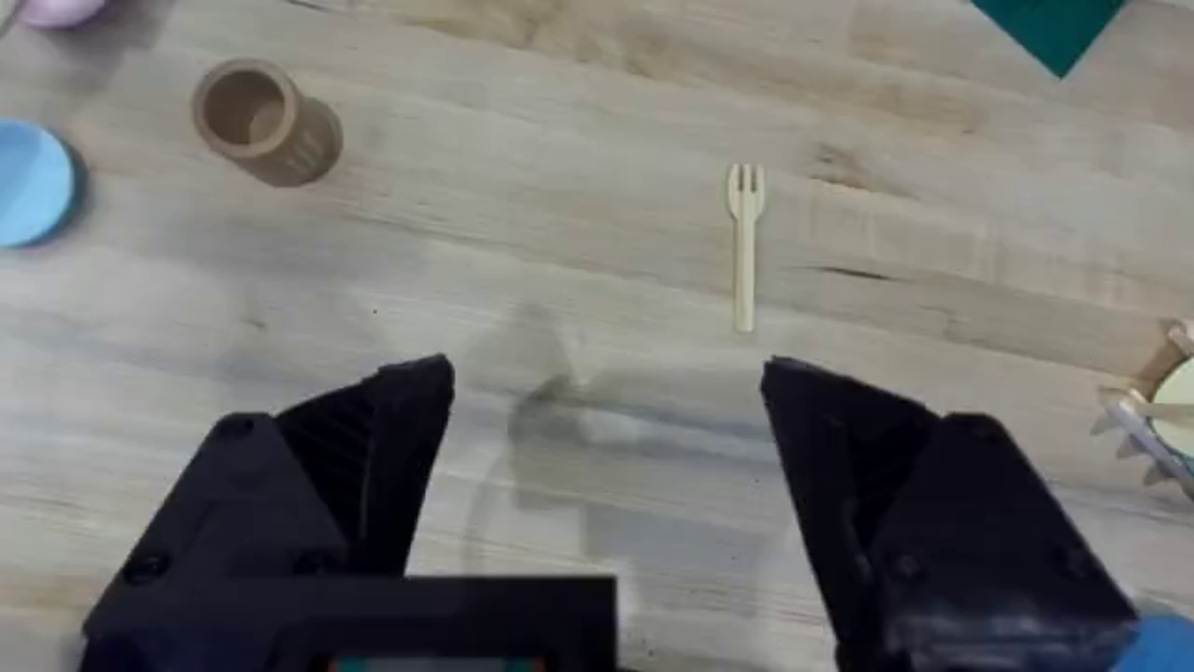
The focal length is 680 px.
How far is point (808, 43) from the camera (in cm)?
46.8
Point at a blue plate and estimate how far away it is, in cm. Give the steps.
Location: (40, 178)
Edges: (38, 126), (38, 239)
Apparent size = 239 − 126 = 113 px
Physical size ≈ 7.0 cm
Depth = focal length × physical size ÷ apparent size = 680 × 7.0 ÷ 113 = 42.1 cm
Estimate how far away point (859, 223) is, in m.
0.460
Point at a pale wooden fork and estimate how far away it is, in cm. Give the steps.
Location: (749, 178)
Edges: (747, 165), (747, 331)
Apparent size = 331 − 165 = 166 px
Physical size ≈ 11.1 cm
Depth = focal length × physical size ÷ apparent size = 680 × 11.1 ÷ 166 = 45.5 cm
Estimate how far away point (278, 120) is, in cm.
41.7
